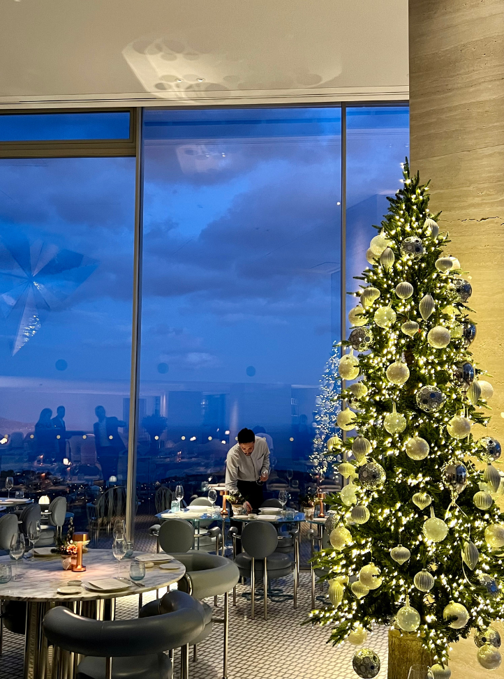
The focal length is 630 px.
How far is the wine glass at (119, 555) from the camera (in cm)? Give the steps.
Opposite edges: (117, 535), (117, 578)
Real span ≈ 26.6 cm
Span in the image = 578 − 535 = 43 px
Depth = focal length × real span / span in the image = 630 × 26.6 / 43 = 389.7 cm
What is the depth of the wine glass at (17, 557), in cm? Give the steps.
Opposite edges: (17, 532), (17, 580)
Real span ≈ 28.7 cm
Span in the image = 580 − 532 = 48 px
Depth = focal length × real span / span in the image = 630 × 28.7 / 48 = 376.7 cm
